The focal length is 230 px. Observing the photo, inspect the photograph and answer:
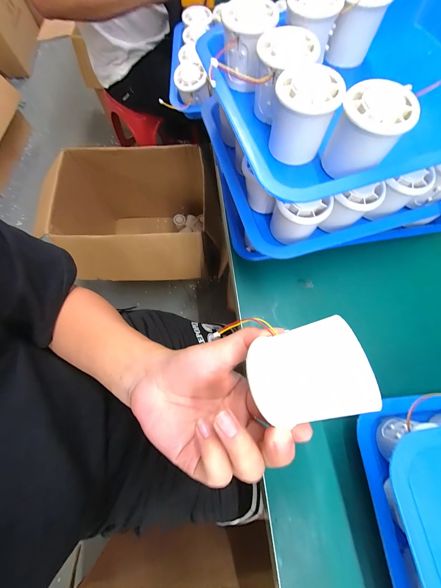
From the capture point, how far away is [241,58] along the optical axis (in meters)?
0.249

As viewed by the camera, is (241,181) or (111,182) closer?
(241,181)

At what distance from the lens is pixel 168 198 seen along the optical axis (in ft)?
3.474

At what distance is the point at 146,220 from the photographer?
1.214m

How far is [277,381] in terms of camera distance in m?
0.138

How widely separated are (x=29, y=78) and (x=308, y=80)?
224.4 cm

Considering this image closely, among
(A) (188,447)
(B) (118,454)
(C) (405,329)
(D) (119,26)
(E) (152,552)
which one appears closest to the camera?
(A) (188,447)

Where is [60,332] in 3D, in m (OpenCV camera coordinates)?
(-0.194, 0.047, 0.278)

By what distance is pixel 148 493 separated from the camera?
1.197 ft

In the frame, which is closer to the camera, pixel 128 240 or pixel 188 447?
pixel 188 447

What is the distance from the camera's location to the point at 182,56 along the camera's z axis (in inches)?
15.80

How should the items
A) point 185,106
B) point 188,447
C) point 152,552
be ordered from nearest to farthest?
1. point 188,447
2. point 185,106
3. point 152,552

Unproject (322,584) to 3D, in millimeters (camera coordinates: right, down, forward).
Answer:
(99, 285, 225)

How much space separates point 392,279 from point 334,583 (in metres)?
0.337

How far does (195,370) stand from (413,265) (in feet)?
1.089

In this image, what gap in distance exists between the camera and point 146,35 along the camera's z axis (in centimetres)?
70.9

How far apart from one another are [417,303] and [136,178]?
1.016m

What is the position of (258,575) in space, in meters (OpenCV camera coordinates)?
(0.079, 0.585, 0.477)

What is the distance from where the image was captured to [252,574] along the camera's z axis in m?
0.481

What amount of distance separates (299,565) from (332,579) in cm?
3.1

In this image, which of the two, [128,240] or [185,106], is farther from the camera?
[128,240]

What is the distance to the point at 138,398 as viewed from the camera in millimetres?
188

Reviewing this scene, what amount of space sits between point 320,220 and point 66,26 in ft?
4.868
